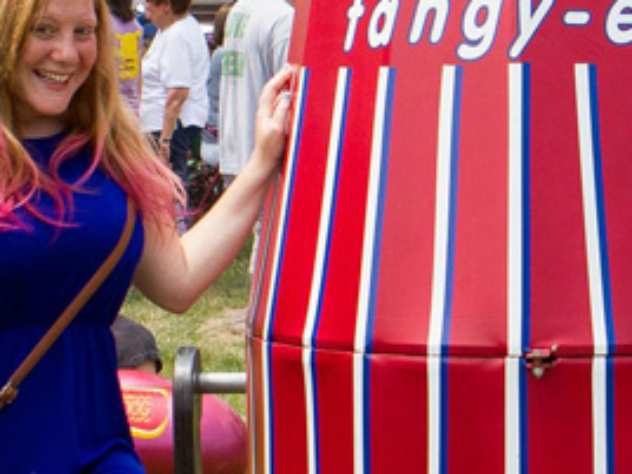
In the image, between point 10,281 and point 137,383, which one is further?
point 137,383

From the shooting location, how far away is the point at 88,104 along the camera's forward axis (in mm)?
3465

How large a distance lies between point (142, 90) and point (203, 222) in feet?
27.1

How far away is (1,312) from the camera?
130 inches

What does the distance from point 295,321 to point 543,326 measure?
1.44ft

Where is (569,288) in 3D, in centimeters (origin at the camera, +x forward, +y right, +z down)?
(301, 39, 8)

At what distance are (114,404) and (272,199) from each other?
455mm

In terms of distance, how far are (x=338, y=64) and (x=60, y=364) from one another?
0.70 meters

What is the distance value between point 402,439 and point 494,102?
1.81 ft

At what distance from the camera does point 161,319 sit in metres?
10.4

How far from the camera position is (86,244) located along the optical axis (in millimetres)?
3326

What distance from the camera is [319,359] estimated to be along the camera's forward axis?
315 cm

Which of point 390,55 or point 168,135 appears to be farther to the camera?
point 168,135

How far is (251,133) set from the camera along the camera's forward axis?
30.9 ft

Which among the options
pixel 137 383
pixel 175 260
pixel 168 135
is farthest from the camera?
pixel 168 135

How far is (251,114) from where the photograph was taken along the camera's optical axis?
9.65 m

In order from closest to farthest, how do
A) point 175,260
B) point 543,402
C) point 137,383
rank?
point 543,402 → point 175,260 → point 137,383

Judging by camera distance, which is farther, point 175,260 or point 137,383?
point 137,383

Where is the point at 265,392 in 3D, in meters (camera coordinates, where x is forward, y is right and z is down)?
(3.30, -0.09, 0.26)

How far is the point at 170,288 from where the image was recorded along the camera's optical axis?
3608 mm

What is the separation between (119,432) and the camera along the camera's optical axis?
11.3ft

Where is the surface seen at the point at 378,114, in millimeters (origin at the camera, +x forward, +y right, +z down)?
(3143, 101, -198)

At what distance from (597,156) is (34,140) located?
3.30ft
